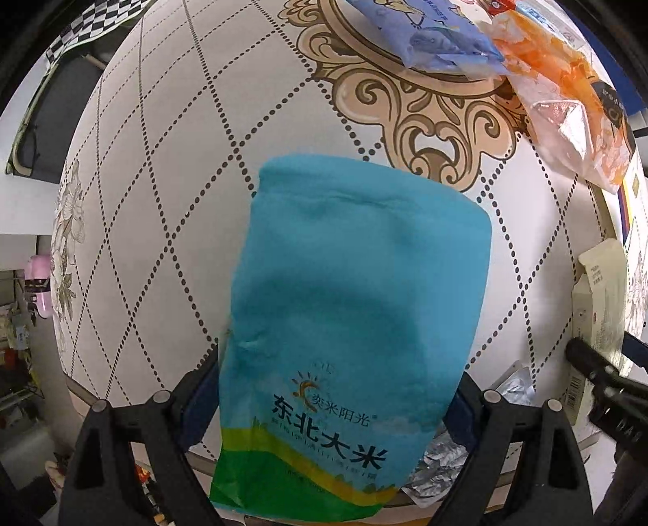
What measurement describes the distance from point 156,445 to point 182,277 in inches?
5.57

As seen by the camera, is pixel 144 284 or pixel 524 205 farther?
pixel 144 284

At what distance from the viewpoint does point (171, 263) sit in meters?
0.168

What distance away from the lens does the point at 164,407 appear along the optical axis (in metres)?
0.064

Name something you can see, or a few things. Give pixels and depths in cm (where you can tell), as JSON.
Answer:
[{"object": "blue rice bag", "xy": [356, 292]}, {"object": "blue packet", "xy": [425, 35]}, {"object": "bench", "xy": [160, 202], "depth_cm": 16.6}]

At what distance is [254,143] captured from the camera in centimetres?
15.8

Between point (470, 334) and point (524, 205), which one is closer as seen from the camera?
point (470, 334)

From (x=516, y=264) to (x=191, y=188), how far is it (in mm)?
249

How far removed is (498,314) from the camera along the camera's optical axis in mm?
149

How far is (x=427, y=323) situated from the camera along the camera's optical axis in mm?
73

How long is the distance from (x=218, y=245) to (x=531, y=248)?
233mm

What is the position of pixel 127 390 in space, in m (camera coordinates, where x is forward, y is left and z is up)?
(0.179, 0.212, -0.133)

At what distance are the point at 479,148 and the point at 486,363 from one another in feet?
0.529

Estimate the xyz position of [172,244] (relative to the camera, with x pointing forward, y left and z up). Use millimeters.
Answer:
(167, 116, 15)

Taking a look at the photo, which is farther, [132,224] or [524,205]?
[132,224]

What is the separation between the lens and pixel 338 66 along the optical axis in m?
0.149

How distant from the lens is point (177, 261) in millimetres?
167

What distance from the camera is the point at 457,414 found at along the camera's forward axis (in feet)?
0.232
